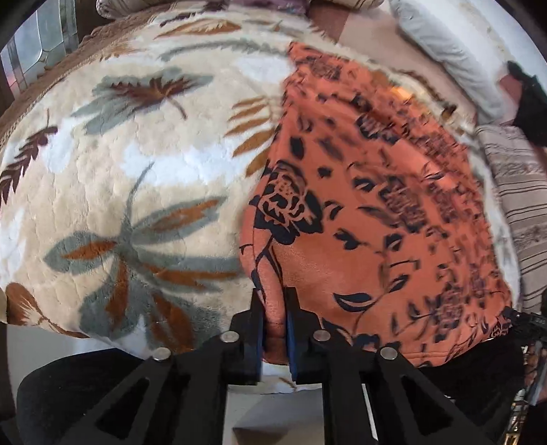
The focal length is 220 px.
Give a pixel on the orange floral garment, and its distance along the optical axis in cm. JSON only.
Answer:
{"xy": [370, 213], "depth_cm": 17.8}

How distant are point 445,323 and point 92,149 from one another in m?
0.382

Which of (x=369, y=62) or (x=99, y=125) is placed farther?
(x=369, y=62)

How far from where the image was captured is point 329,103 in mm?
227

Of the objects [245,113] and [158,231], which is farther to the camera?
[245,113]

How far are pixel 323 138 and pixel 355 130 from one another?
2.40 inches

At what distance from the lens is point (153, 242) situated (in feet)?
0.405

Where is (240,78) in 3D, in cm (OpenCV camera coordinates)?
(-3.8, -17.6, 22.4)

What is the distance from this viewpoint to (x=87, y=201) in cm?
11.8

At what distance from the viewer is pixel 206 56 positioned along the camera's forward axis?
0.772 ft

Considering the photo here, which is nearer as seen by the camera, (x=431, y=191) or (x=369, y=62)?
(x=431, y=191)

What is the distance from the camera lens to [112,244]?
11.5cm

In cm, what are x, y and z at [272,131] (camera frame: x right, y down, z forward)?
(0.0, -8.5, 19.2)

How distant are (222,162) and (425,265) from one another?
0.683 ft

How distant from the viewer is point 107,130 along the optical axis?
14.2cm

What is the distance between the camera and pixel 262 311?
3.86 inches

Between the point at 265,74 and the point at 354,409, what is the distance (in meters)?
0.326

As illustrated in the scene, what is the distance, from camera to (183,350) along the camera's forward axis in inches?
4.27
